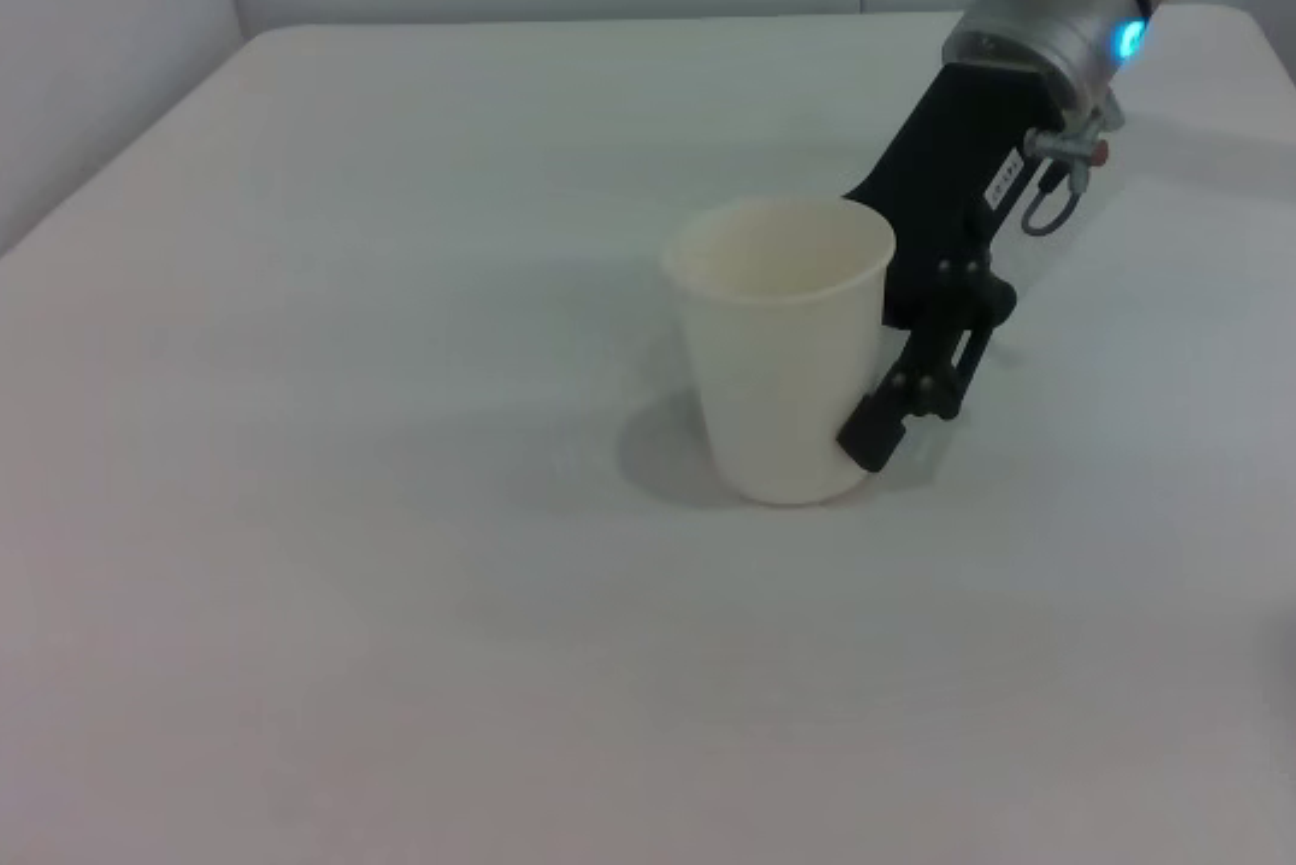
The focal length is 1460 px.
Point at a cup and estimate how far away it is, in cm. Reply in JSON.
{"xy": [774, 345], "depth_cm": 42.9}
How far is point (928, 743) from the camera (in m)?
0.380
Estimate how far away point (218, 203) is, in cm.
70.0
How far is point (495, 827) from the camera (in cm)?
36.3
